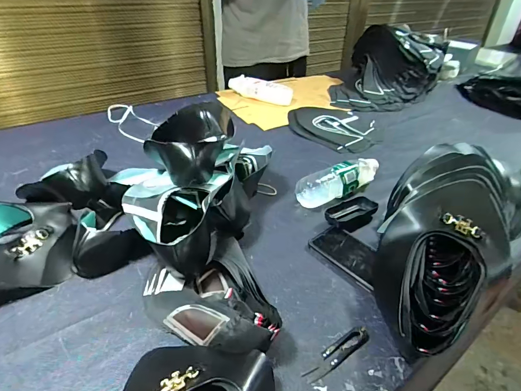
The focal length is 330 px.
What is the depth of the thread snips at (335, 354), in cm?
40.9
